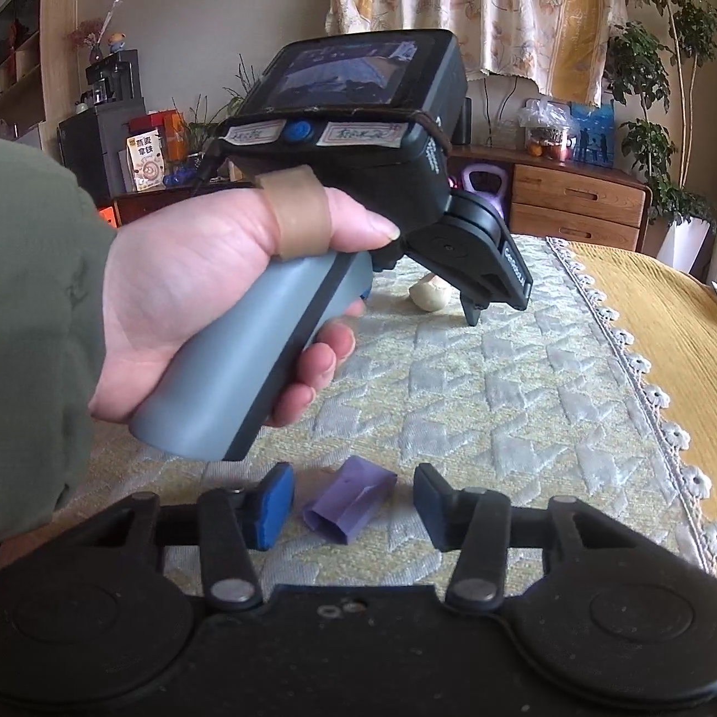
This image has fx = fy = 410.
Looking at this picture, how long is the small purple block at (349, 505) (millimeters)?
about 37 mm
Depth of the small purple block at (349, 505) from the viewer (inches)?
about 5.8 in
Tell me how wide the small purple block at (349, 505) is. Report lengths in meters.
about 0.020 m
